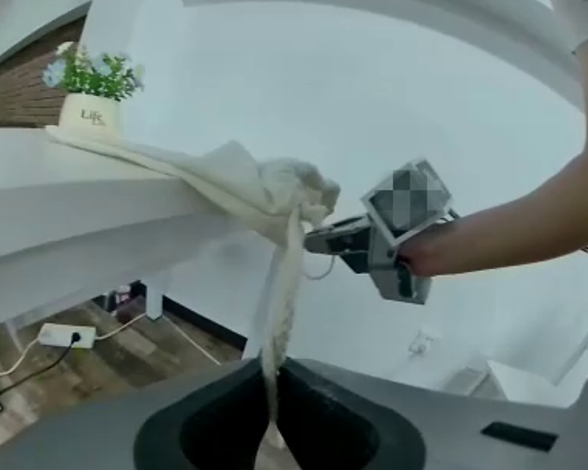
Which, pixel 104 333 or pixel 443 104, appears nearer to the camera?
pixel 443 104

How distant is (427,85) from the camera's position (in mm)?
606

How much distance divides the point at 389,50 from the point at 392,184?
66.5cm

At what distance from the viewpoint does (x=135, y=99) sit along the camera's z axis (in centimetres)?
65.9

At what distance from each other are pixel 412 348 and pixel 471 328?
9.00 inches

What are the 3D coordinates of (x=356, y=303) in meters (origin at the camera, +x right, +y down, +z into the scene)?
(0.222, 0.240, 0.799)

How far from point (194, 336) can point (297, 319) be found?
18.63 inches

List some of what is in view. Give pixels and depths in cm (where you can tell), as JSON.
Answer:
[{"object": "potted plant", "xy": [98, 95], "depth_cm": 32.7}, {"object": "power strip", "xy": [59, 336], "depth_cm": 62.0}, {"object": "bag", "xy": [252, 181]}]

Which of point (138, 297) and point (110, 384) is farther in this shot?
point (138, 297)

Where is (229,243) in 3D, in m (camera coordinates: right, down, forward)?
(-0.241, 0.031, 0.861)

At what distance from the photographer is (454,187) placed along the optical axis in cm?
65.3

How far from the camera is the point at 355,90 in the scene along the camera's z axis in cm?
65.0

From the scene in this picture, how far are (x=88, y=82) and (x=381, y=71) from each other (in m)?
0.751

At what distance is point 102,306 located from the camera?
85.2 cm

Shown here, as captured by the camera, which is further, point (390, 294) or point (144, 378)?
point (144, 378)

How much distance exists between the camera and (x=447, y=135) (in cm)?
62.5

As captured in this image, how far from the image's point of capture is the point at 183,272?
938 mm

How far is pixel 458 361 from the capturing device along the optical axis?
75.5cm
